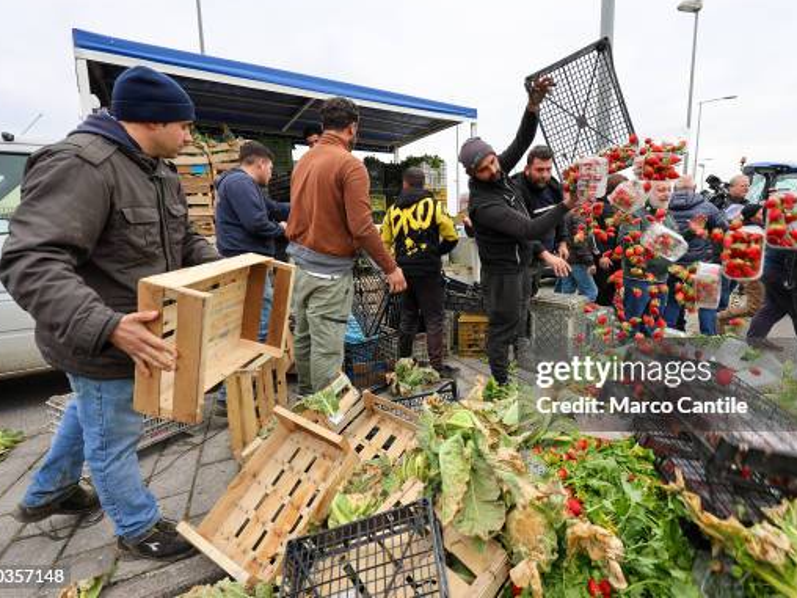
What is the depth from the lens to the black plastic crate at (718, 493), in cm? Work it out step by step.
Edge pixels: (658, 456), (771, 506)
Physical size parallel to the image plane ≈ 35.7 cm
Size in the image = √((771 - 658)² + (506 - 456)²) = 124 px
Focal length ≈ 440 px
Distance = focal length · physical size / size in the image = 440 · 35.7 / 124 = 126.7 cm
